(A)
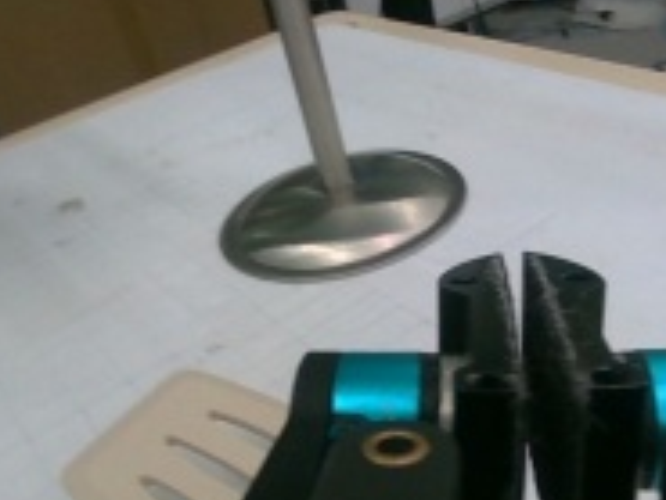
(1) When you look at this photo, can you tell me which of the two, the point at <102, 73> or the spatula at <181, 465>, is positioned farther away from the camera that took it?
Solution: the point at <102, 73>
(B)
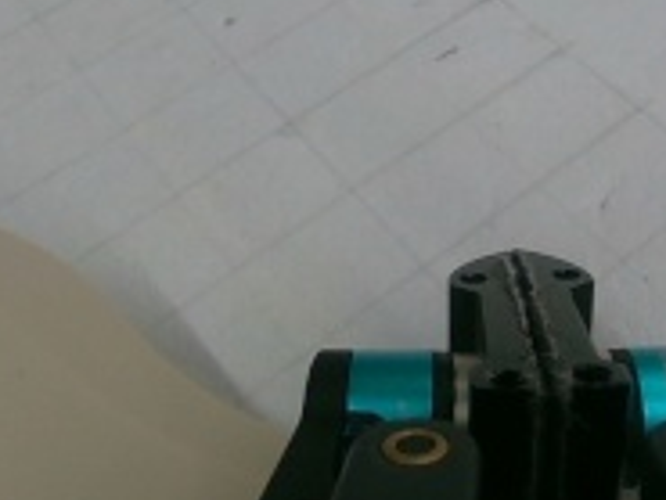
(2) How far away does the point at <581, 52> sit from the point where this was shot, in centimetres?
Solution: 14.0 cm
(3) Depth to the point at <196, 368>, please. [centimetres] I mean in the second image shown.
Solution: 11.3 cm
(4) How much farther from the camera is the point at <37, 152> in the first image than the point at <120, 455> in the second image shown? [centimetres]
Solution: 58.2 cm
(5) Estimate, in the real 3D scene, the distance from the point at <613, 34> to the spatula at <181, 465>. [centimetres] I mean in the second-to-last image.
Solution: 266.5 cm
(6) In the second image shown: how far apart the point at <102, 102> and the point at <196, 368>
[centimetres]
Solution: 6.5 cm
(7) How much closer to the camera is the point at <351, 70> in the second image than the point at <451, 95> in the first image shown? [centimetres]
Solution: 44.3 cm
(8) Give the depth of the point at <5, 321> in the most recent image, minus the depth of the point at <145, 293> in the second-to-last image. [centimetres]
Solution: -33.3 cm
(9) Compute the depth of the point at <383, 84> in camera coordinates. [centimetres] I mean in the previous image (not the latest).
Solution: 64.3 cm
